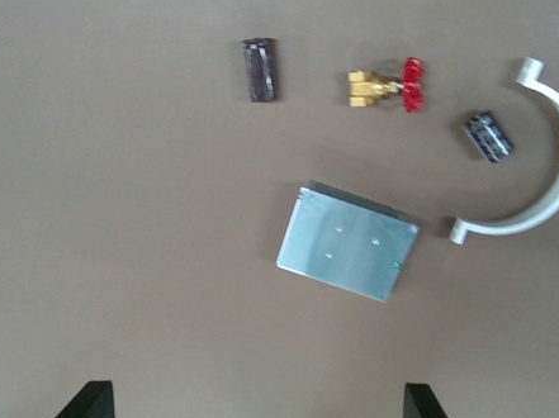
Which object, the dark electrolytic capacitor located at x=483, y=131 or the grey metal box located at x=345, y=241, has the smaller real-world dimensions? dark electrolytic capacitor
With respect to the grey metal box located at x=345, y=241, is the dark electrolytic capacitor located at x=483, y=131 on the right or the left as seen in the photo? right
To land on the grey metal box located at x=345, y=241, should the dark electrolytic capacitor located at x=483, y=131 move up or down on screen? down
